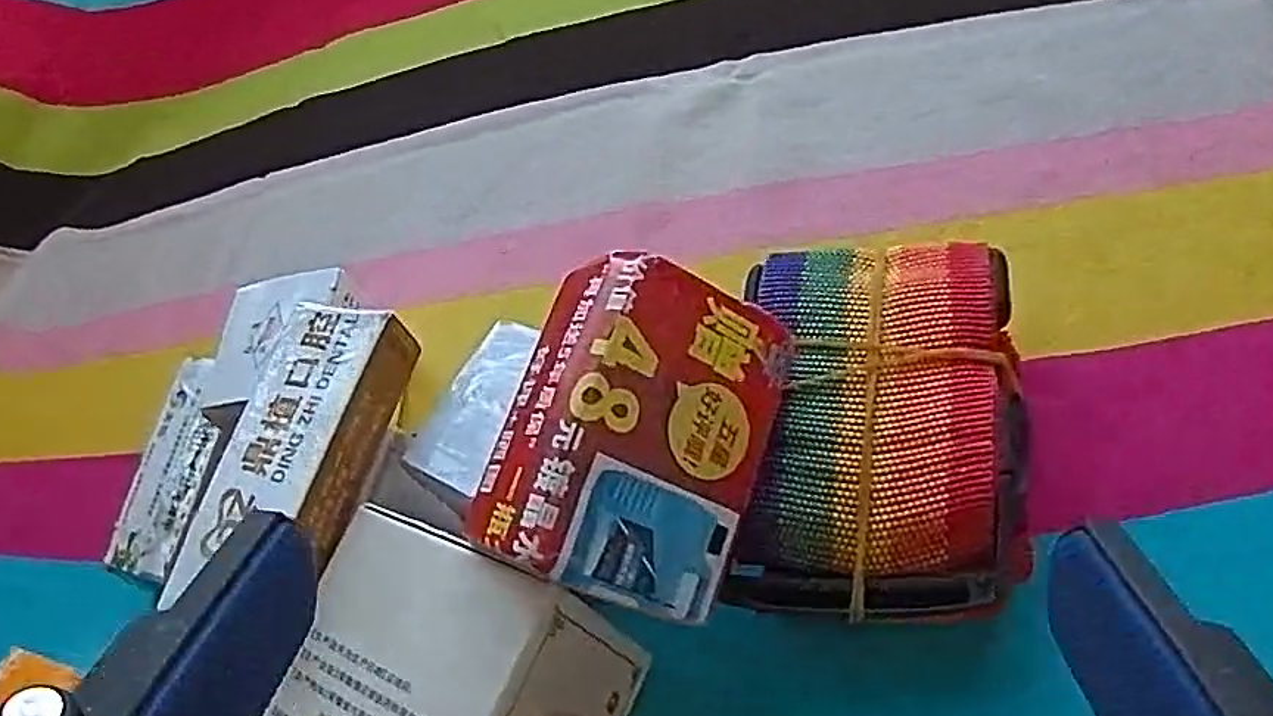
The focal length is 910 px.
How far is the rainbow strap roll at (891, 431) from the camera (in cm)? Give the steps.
Actual size ≈ 4.9 cm
Edges: (774, 433), (1027, 429)
Size in pixels = sqrt((1027 - 774)^2 + (433 - 429)^2) = 253 px
Depth = focal length * actual size / size in pixels = 910 * 4.9 / 253 = 17.6 cm
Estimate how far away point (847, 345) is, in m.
0.179
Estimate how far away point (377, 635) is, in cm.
15.0
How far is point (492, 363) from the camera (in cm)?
19.1
